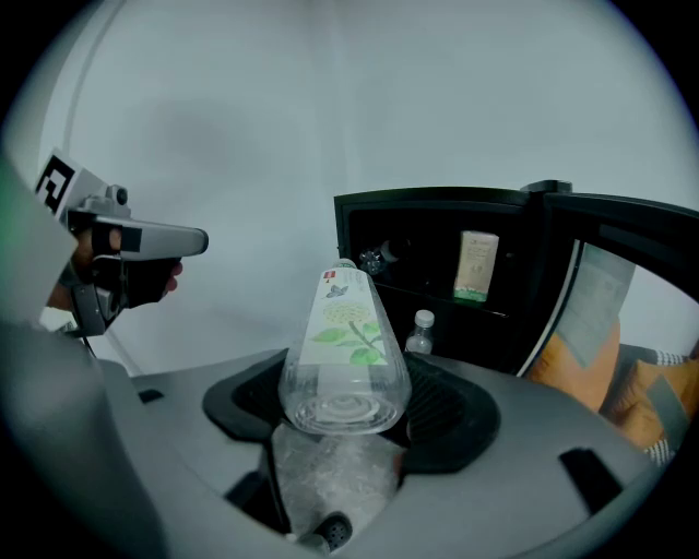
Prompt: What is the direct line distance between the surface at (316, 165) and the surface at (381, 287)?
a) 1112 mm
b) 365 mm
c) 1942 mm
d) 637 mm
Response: d) 637 mm

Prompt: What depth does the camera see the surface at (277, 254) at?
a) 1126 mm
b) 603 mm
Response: b) 603 mm

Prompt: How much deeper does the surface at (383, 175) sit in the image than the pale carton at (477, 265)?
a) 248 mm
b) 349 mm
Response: b) 349 mm

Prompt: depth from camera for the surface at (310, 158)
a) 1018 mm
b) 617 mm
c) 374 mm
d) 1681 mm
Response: b) 617 mm

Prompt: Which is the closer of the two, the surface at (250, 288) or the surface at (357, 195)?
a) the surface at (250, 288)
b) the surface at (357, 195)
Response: b) the surface at (357, 195)

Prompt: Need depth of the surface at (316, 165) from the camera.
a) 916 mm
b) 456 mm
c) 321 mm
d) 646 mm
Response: d) 646 mm

